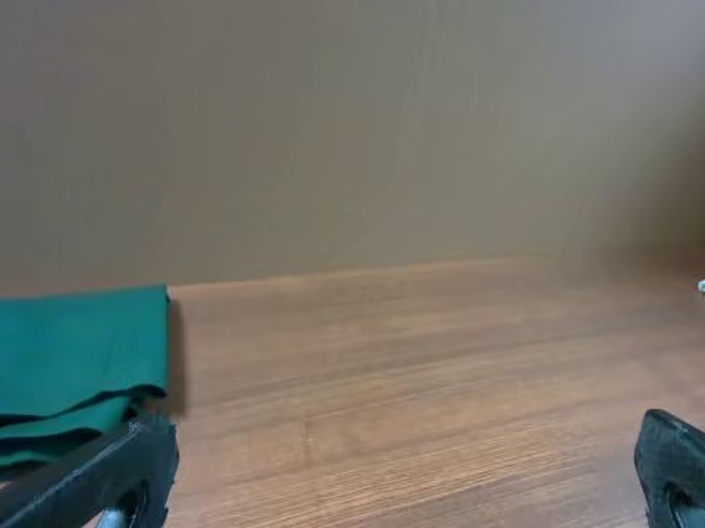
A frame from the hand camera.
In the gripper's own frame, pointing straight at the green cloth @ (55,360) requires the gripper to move down.
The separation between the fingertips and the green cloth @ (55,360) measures 17.2 inches.
